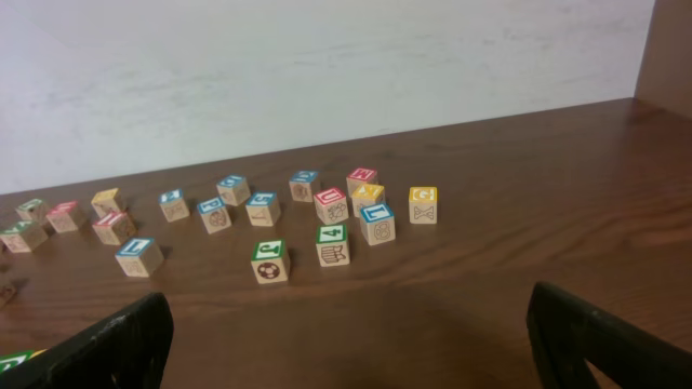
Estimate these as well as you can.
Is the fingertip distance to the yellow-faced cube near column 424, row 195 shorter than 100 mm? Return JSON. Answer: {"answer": false}
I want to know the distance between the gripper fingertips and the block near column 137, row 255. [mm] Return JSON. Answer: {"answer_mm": 343}
